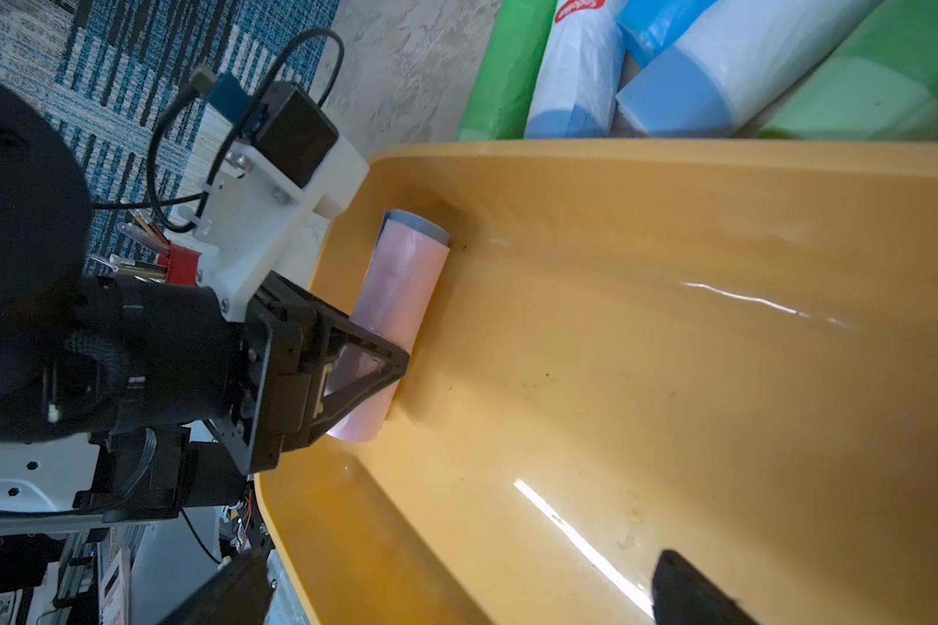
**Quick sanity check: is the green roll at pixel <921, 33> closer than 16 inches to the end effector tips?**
yes

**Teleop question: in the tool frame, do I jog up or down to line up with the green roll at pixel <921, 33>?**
up

